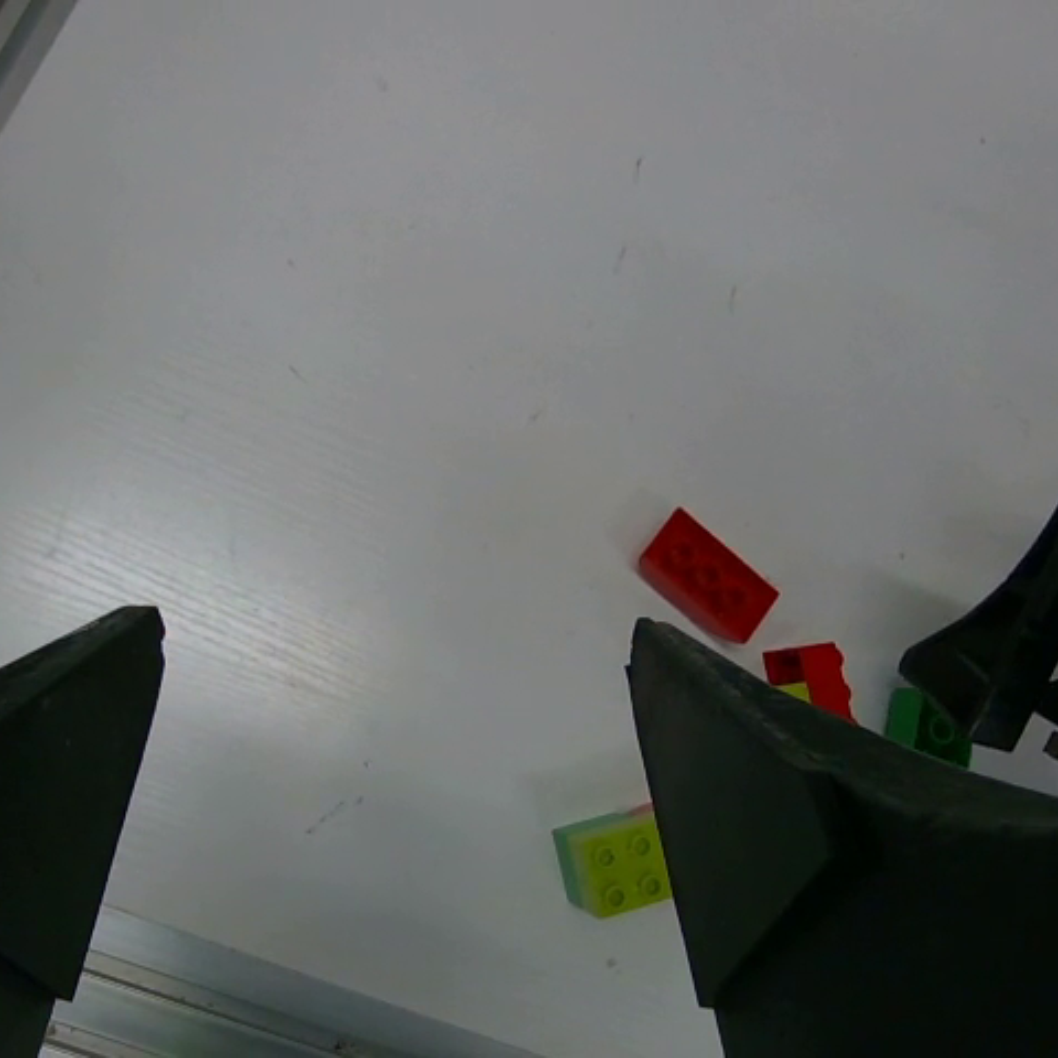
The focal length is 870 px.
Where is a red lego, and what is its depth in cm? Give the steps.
Pixel: (706, 583)
Edge pixels: (657, 539), (757, 625)
Apparent size = √((757 - 657)² + (625 - 539)²) = 132 px
Physical size ≈ 6.1 cm
Depth = focal length × physical size / apparent size = 870 × 6.1 / 132 = 40.2 cm
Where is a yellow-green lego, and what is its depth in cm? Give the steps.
Pixel: (609, 854)
Edge pixels: (601, 816), (623, 910)
Apparent size = √((623 - 601)² + (910 - 816)²) = 97 px
Physical size ≈ 3.9 cm
Depth = focal length × physical size / apparent size = 870 × 3.9 / 97 = 35.0 cm
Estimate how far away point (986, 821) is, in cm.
6.1
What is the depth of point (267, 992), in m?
0.354
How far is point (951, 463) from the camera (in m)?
0.457
